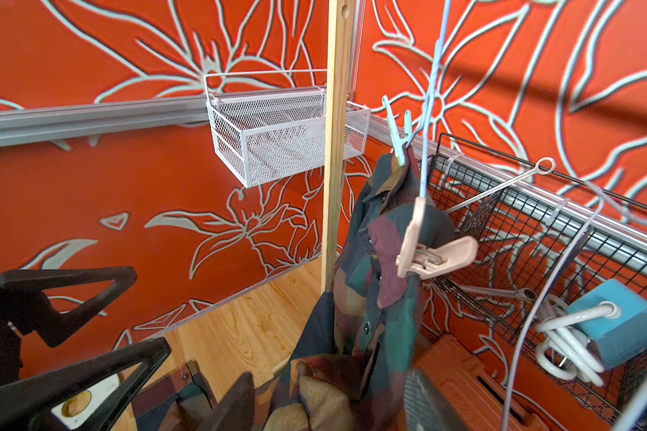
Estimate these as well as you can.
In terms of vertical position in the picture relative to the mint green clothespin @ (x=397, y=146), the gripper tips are further down.
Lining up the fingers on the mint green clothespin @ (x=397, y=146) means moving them 7.3cm right and 3.3cm up.
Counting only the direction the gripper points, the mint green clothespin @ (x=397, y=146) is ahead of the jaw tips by 25.8cm.
